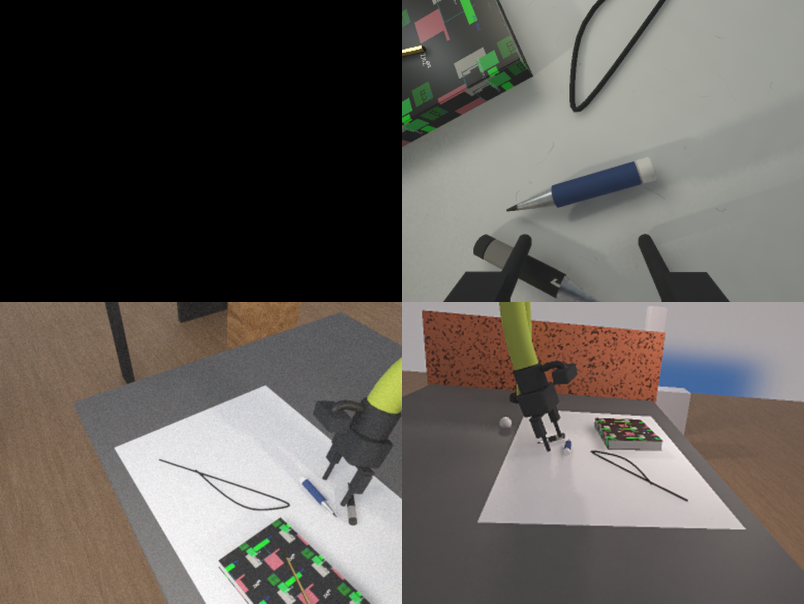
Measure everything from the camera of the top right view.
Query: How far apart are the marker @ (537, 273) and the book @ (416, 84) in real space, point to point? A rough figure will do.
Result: 0.15 m
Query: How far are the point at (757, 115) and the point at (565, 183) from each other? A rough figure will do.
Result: 0.12 m
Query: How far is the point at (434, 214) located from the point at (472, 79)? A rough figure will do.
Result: 0.10 m
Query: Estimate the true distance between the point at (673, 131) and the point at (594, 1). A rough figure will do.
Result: 0.11 m
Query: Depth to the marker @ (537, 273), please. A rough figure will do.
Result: 0.13 m
